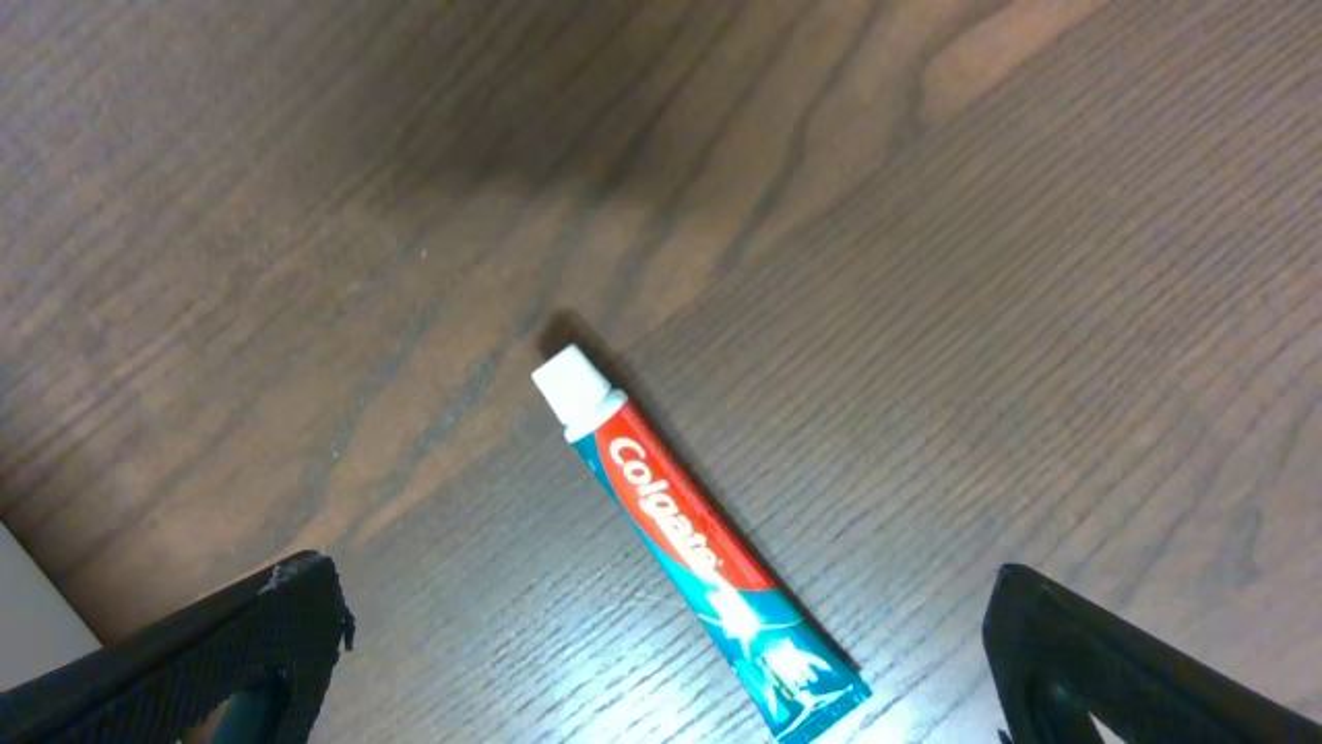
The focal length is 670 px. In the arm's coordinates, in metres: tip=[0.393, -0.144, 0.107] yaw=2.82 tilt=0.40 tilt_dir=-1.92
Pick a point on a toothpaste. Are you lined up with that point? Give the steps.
Toothpaste: at (806, 689)
Spot straight below the gripper: (652, 482)
Error right in the image ≈ 0.049 m
Error up in the image ≈ -0.067 m
Image right, in the arm's axes = (cos(yaw), sin(yaw)) = (cos(2.82), sin(2.82)) = (-0.949, 0.316)
Image up, in the arm's axes = (-sin(yaw), cos(yaw)) = (-0.316, -0.949)
Move = error right × image right + error up × image up = 0.049 × (-0.949, 0.316) + (-0.067) × (-0.316, -0.949) = (-0.025, 0.079) m
Target = tip + move = (0.393, -0.144) + (-0.025, 0.079) = (0.368, -0.065) m
Length of the move = √((-0.025)² + 0.079²) = 0.083 m
Lined up (within 0.02 m)? 0.083 ≥ 0.02, so no
